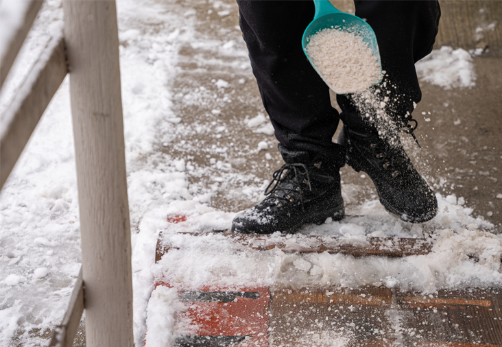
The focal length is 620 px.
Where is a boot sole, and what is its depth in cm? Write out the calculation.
Location: (311, 219)
Edges: (233, 232), (344, 212)
Size in pixels = √((344 - 233)² + (232 - 212)²) = 113 px
Actual size ≈ 27.1 cm
Depth = focal length · actual size / size in pixels = 620 · 27.1 / 113 = 148.7 cm
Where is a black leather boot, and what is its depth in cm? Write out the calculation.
Location: (295, 195)
Edges: (233, 231), (339, 168)
Size in pixels = √((339 - 233)² + (231 - 168)²) = 123 px
Actual size ≈ 28.9 cm
Depth = focal length · actual size / size in pixels = 620 · 28.9 / 123 = 145.7 cm
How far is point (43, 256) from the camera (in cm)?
146.6
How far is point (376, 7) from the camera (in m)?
1.28
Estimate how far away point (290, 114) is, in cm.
140.7
